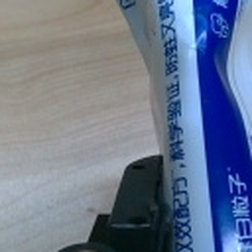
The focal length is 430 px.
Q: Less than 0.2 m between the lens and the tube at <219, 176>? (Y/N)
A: Y
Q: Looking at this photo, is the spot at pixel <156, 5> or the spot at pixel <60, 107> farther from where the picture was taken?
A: The more distant is the spot at pixel <60, 107>.
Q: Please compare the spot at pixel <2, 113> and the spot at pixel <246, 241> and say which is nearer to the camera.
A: It's the spot at pixel <246, 241>.
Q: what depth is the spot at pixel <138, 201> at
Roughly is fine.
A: I'd say 0.08 m.
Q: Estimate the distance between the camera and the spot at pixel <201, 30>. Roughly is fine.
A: 0.08 m, roughly.
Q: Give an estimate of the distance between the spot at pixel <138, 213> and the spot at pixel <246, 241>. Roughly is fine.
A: approx 0.02 m
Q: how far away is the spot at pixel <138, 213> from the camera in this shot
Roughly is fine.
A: About 0.08 m.
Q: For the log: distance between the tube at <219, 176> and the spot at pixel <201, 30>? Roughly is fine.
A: approx 0.03 m
